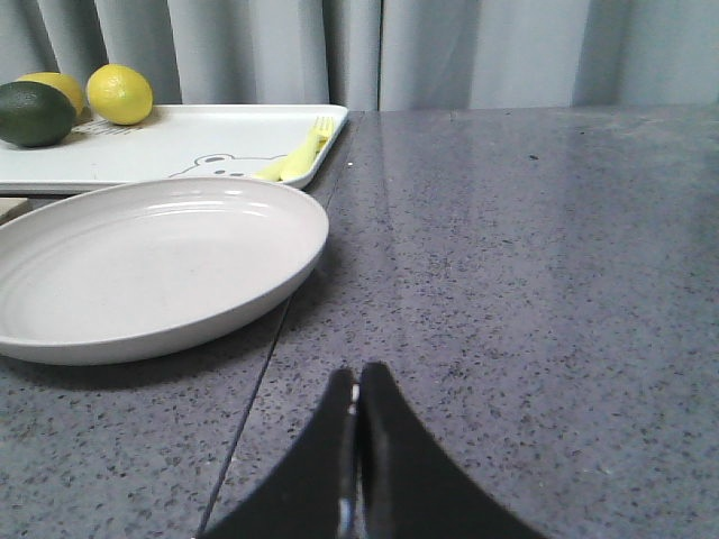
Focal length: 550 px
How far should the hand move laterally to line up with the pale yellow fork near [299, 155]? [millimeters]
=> Around 55 mm to the left.
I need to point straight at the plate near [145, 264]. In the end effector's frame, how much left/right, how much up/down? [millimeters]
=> Move the gripper 130 mm to the left and 50 mm down.
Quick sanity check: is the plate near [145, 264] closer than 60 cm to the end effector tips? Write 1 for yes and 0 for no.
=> 1
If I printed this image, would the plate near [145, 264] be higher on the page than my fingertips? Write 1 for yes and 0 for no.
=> 1.
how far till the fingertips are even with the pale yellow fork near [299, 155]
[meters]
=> Estimated 0.380 m.
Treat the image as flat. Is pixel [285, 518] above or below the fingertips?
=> In the image, pixel [285, 518] is below the fingertips.
